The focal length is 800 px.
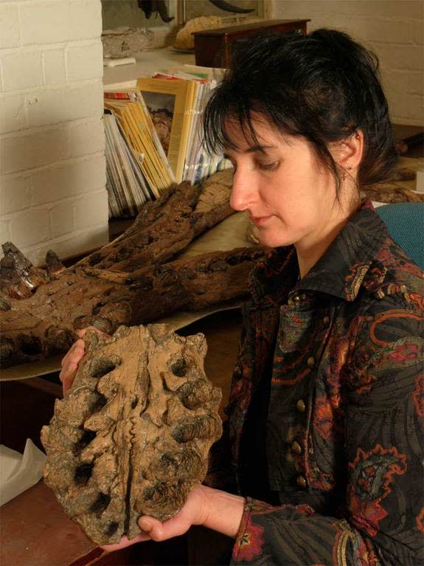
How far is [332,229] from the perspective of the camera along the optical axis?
4.10ft

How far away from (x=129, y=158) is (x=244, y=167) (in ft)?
5.10

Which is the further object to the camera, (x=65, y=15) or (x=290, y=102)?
(x=65, y=15)

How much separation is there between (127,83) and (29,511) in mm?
1892

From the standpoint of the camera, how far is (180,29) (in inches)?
160

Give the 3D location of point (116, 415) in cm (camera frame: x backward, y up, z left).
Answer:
(-110, -18, 13)

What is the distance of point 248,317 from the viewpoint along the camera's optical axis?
1.41 metres

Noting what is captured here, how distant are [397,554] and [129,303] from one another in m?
0.96

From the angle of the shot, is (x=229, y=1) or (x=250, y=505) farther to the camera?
(x=229, y=1)

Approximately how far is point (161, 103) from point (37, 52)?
79cm

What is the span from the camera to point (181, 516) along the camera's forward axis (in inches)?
42.1

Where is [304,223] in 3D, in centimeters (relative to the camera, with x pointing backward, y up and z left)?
(-121, 9, -14)

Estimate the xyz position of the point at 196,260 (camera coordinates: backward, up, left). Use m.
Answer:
(-2.08, 0.06, 0.04)

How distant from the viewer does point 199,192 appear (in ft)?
8.64

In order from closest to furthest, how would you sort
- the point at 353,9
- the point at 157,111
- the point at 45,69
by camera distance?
the point at 45,69 → the point at 157,111 → the point at 353,9

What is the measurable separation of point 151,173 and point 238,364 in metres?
1.44

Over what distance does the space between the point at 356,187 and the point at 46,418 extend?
0.93 metres

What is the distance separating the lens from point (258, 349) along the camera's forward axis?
139 cm

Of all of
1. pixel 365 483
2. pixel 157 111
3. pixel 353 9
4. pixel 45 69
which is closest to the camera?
pixel 365 483

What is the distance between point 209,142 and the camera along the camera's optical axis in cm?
134

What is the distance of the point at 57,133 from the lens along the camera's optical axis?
2256mm

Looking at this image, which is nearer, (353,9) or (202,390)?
(202,390)

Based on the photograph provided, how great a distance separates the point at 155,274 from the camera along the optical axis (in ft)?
6.46
